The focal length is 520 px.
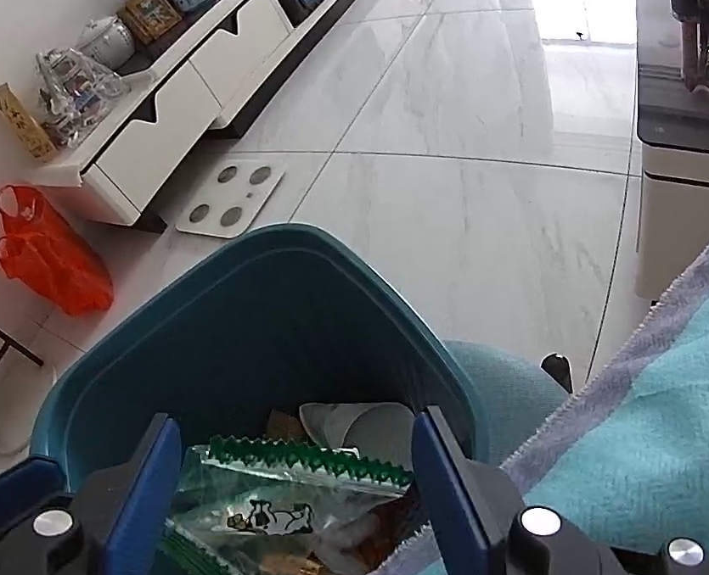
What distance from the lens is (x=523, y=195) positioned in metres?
1.080

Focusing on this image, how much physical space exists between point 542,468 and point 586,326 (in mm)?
821

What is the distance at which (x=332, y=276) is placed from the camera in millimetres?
257

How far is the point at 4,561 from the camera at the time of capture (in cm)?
5.8

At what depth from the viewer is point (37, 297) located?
140.4cm

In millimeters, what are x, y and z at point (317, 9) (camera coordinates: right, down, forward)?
(-115, -1060, 1789)

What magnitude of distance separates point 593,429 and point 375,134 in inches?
53.23

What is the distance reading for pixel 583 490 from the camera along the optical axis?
0.101 metres

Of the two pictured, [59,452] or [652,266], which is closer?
[59,452]

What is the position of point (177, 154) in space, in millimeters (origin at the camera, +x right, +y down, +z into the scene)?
(-515, -394, 1439)

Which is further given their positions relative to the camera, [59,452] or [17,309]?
[17,309]

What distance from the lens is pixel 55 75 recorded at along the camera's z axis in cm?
125.6

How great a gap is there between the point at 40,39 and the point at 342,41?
107.4 centimetres

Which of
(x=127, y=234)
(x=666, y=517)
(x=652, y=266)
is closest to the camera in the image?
(x=666, y=517)

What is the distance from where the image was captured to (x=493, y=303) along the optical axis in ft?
3.119

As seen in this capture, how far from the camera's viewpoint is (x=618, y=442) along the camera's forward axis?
0.105 metres

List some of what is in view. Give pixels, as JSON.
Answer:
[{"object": "green snack packet", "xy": [290, 515]}]

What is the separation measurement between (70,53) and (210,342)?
1.425 meters
